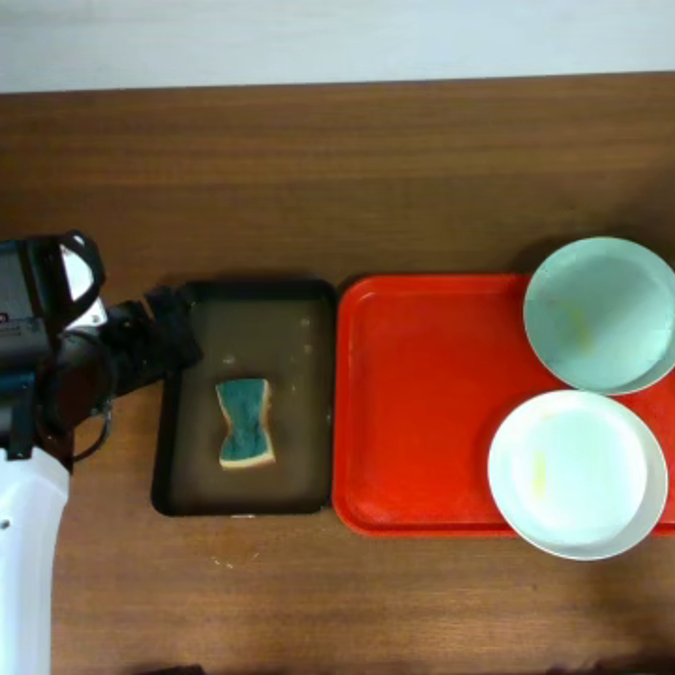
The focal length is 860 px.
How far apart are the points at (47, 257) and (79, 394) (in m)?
0.095
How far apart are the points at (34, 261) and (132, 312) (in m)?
0.113
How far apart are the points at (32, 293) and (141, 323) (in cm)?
12.1
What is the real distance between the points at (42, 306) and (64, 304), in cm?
1.7
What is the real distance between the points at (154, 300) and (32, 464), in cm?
23.4
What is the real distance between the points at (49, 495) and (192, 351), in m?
0.216
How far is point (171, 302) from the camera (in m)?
0.671
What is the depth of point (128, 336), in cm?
64.8
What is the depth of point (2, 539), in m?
0.437
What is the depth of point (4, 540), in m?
0.437
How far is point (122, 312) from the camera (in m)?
0.645
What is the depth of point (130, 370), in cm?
65.2
